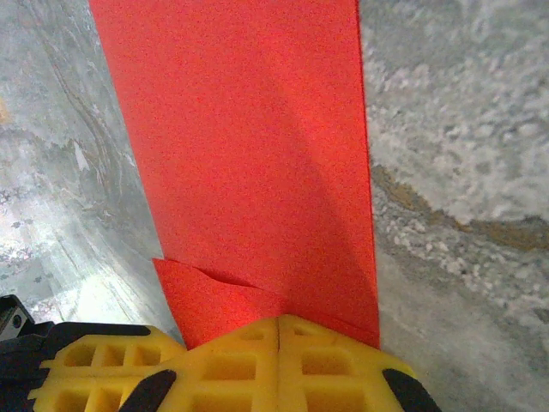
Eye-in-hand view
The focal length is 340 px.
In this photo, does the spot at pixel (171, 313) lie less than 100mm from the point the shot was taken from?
Nope
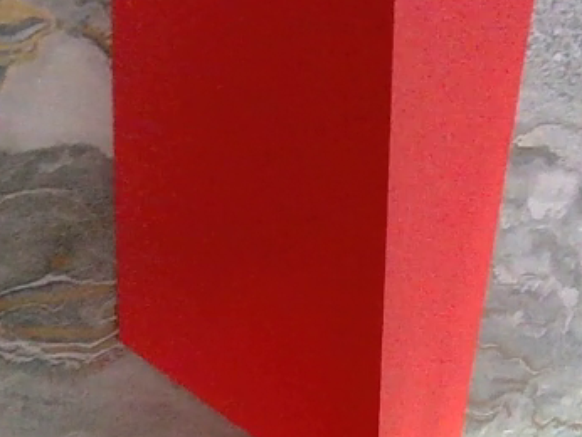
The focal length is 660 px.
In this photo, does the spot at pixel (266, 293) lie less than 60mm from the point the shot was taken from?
Nope
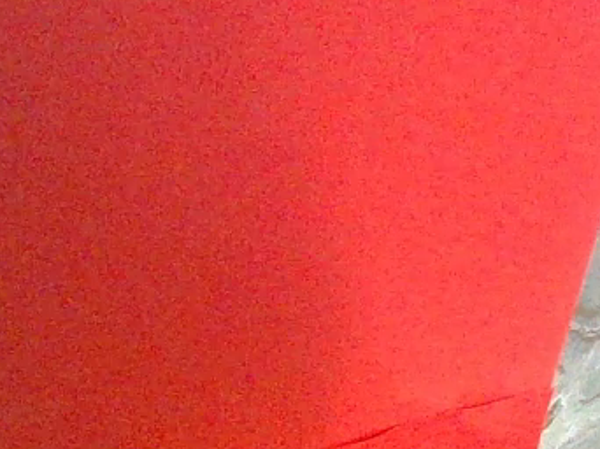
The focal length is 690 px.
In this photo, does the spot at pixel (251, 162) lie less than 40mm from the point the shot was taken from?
Nope
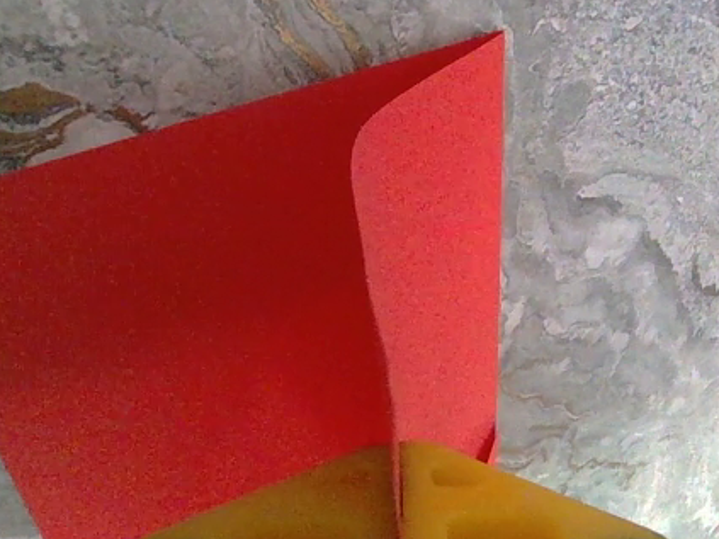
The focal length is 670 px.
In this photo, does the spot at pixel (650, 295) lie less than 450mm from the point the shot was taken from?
Yep
